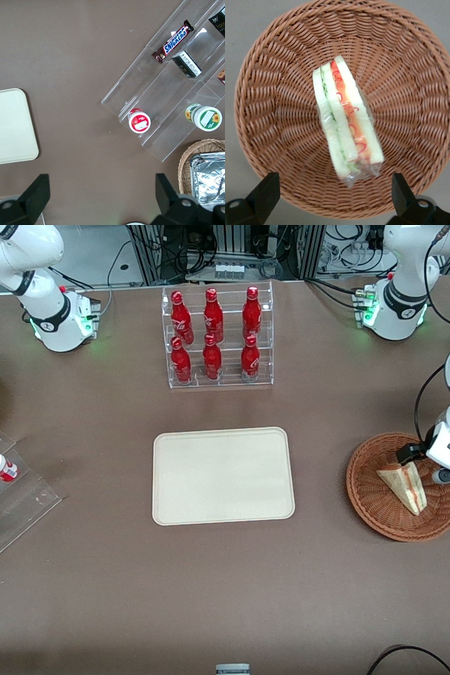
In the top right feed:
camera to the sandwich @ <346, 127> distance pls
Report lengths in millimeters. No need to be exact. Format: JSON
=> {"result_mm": 189}
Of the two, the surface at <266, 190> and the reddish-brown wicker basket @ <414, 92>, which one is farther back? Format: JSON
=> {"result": "reddish-brown wicker basket @ <414, 92>"}
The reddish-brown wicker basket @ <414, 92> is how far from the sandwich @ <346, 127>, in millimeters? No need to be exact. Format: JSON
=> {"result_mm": 139}
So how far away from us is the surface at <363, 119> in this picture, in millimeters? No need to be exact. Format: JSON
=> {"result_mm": 188}
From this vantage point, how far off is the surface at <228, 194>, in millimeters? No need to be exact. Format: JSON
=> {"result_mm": 341}
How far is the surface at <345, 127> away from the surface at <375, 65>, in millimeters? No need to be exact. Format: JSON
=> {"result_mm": 122}
